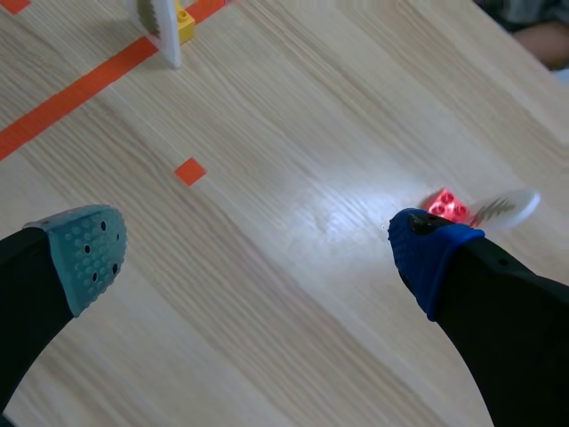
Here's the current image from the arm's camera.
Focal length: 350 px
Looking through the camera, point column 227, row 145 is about 0.308 m away.
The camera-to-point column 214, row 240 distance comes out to 0.285 m.
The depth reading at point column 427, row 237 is 0.094 m.
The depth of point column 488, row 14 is 0.445 m.
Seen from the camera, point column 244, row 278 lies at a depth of 0.282 m.
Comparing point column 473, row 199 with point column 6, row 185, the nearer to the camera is point column 6, row 185.
